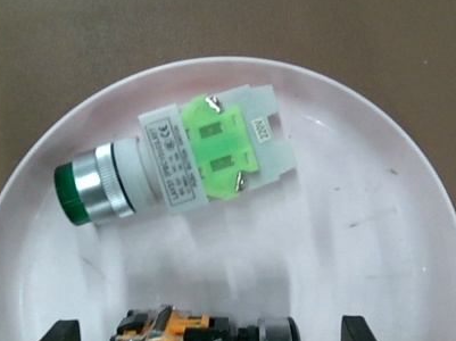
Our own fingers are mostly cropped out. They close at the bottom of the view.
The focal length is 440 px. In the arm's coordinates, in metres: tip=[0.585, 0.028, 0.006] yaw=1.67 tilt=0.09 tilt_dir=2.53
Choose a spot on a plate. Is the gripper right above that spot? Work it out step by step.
Plate: at (355, 233)
Going straight down, the gripper lands at: (213, 328)
Gap right in the image ≈ 0.059 m
Gap up in the image ≈ 0.031 m
Image right, in the arm's axes = (cos(yaw), sin(yaw)) = (cos(1.67), sin(1.67)) = (-0.099, 0.995)
Image up, in the arm's axes = (-sin(yaw), cos(yaw)) = (-0.995, -0.099)
Move = gap right × image right + gap up × image up = 0.059 × (-0.099, 0.995) + 0.031 × (-0.995, -0.099) = (-0.037, 0.056) m
Goal = tip + move = (0.585, 0.028) + (-0.037, 0.056) = (0.548, 0.084) m
Distance to move = √((-0.037)² + 0.056²) = 0.067 m
Lined up (within 0.02 m)? 0.067 ≥ 0.02, so no
